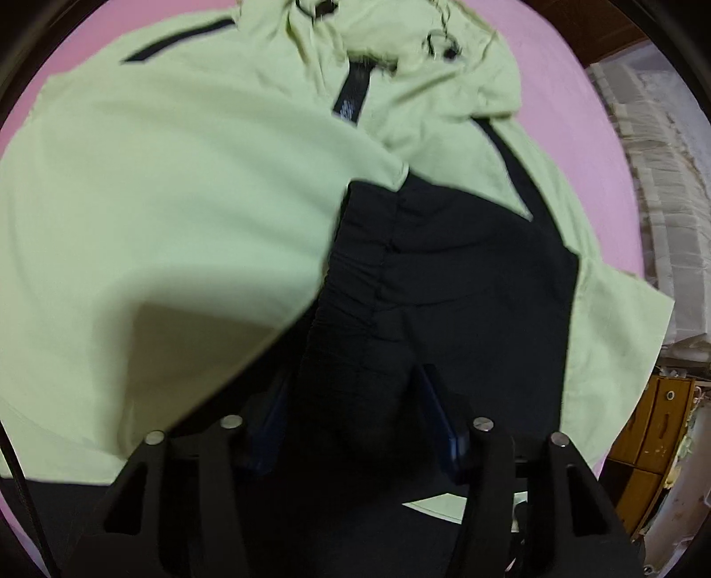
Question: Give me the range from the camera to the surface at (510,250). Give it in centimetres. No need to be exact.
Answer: Approximately 14 cm.

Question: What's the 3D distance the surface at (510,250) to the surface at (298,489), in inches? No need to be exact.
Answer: Straight line: 7 in.

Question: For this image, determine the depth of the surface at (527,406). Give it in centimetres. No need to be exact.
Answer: It's roughly 14 cm from the lens.

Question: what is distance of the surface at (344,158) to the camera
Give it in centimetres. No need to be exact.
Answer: Looks like 11 cm.

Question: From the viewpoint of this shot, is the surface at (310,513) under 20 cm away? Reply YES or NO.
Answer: YES

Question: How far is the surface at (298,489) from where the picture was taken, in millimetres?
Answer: About 99 mm from the camera.

